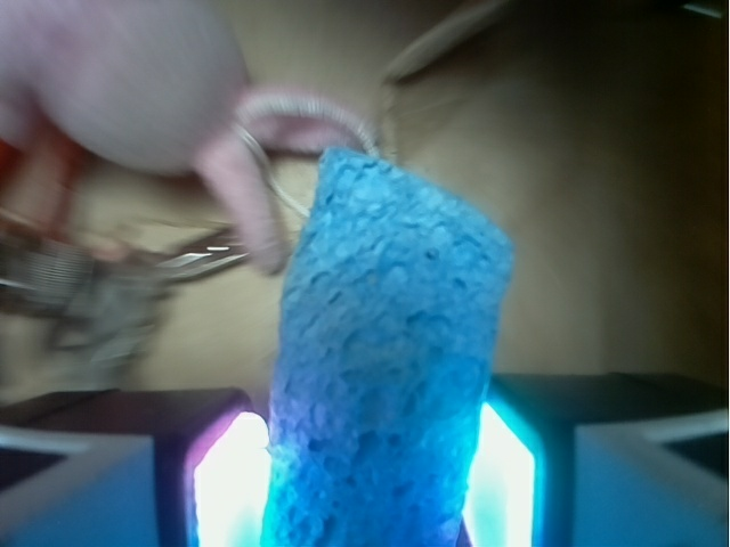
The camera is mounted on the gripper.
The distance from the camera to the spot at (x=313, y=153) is 9 cm.
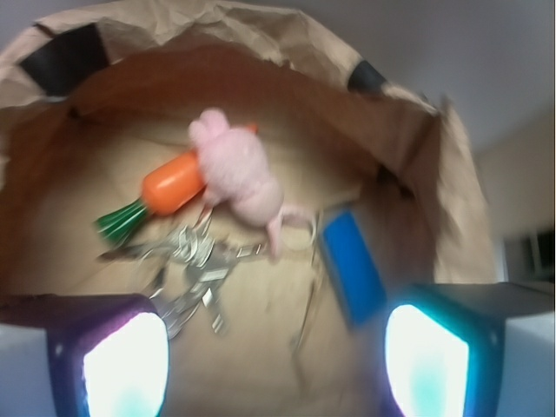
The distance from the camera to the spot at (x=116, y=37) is 14 cm.
